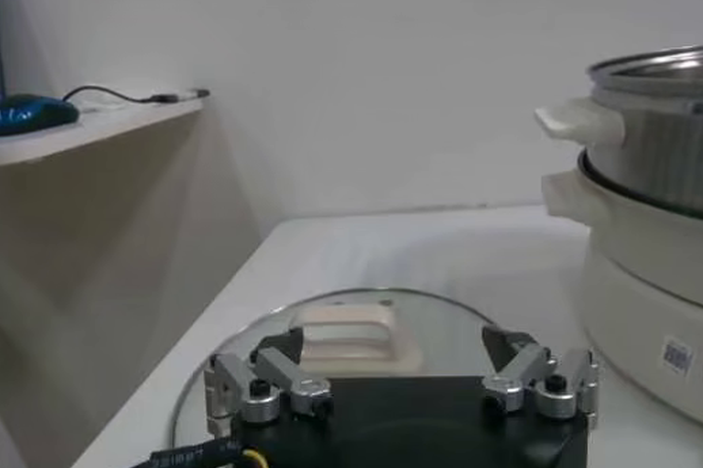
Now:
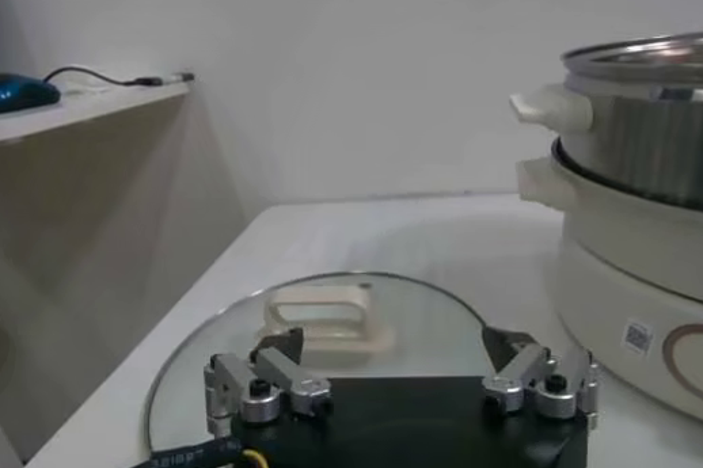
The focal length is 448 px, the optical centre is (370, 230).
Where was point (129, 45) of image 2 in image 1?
[145, 62]
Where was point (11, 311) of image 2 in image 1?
[27, 327]
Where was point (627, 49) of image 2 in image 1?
[654, 60]
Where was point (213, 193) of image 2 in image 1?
[228, 207]
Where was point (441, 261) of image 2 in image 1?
[462, 275]
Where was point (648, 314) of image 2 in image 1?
[686, 332]
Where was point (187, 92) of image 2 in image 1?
[202, 108]
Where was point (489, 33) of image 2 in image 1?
[504, 44]
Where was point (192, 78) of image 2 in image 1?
[207, 94]
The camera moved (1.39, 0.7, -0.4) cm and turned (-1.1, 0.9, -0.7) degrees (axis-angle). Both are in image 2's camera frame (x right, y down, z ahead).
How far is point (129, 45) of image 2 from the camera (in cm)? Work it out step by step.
In image 1: (145, 62)
Lens distortion: small
Corrected for the turn = (145, 62) rotated by (1.1, -0.9, 0.7) degrees = (137, 48)
Shift in x = 137 − 129 = 8 px, too small to triangulate
Estimated depth ≈ 68.2 cm
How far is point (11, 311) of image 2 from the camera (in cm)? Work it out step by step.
In image 1: (27, 327)
Lens distortion: small
Corrected for the turn = (27, 327) rotated by (1.1, -0.9, 0.7) degrees = (16, 315)
Shift in x = 16 − 11 = 5 px, too small to triangulate
Estimated depth ≈ 90.1 cm
